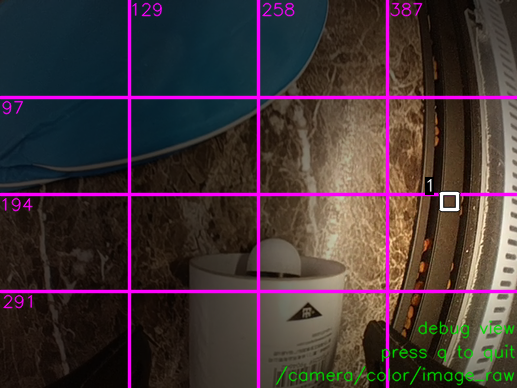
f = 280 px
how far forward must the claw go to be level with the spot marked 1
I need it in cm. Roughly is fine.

Approx. 8 cm

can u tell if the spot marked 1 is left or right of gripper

Right

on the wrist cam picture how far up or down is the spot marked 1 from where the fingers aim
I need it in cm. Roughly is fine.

Up by 2 cm

